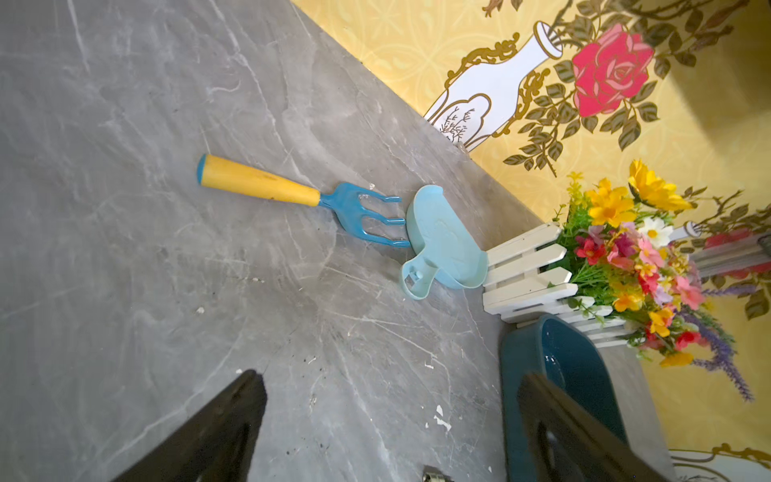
the light blue dustpan near (451, 260) lateral offset from jaws: 8.9 centimetres to the right
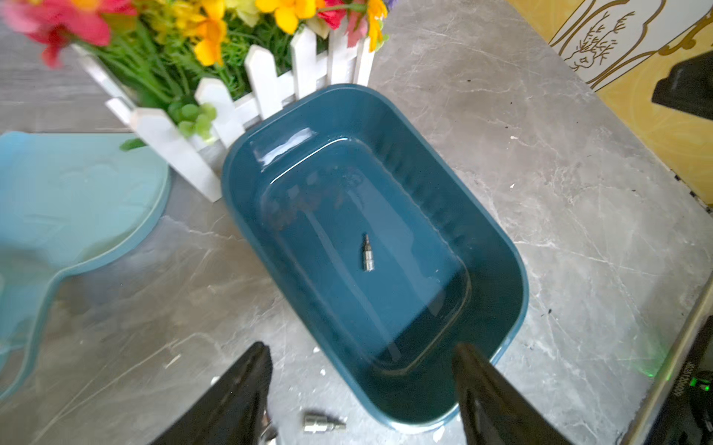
the white planter near (340, 65) lateral offset from jaws: 1.6 centimetres to the left
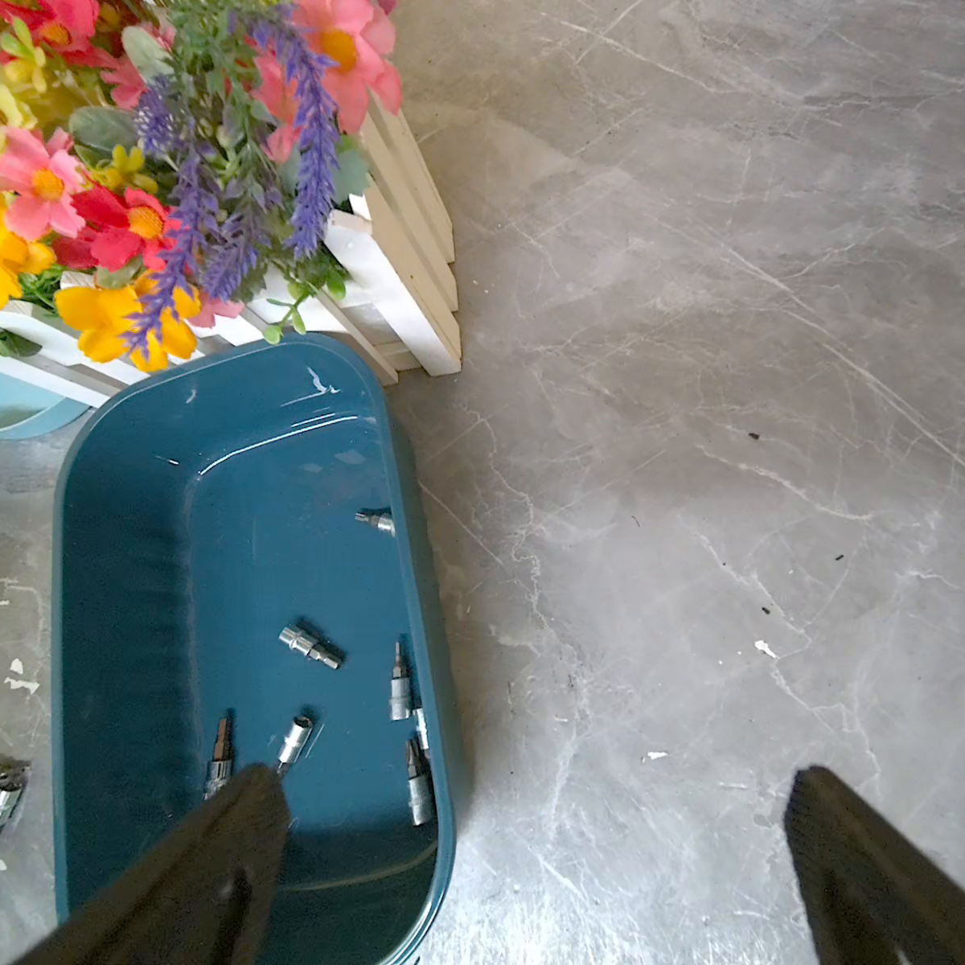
the glossy teal plastic storage box near (227, 467) lateral offset from jaws: 17.5 centimetres to the left
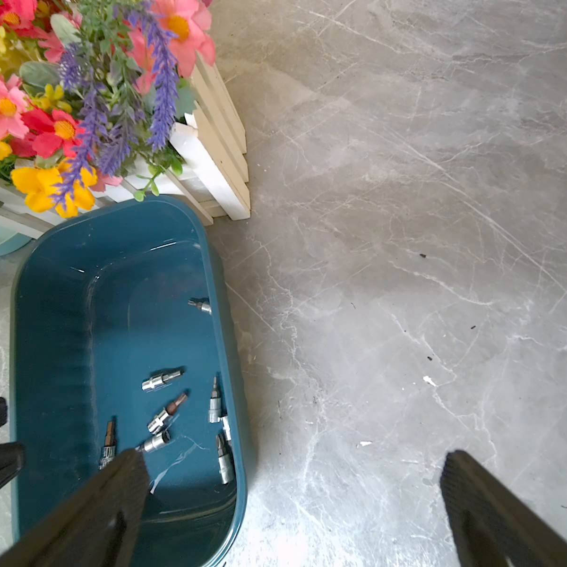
the glossy teal plastic storage box near (106, 323) lateral offset from jaws: 17.6 centimetres to the left
